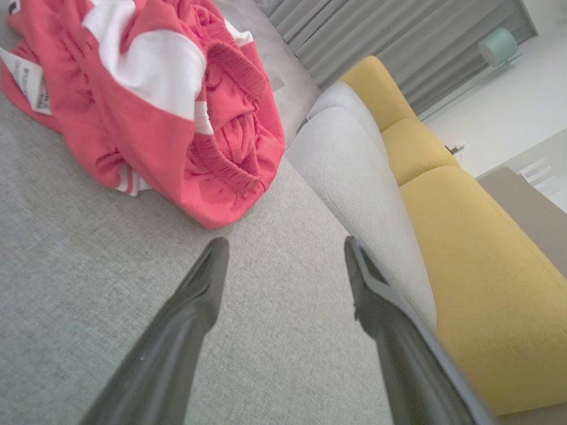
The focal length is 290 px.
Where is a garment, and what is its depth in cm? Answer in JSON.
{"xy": [166, 120], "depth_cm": 14.3}
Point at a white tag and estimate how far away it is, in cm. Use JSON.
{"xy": [24, 69], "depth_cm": 14.6}
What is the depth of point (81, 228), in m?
0.150
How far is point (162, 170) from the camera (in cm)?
15.1
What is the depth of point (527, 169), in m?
1.617
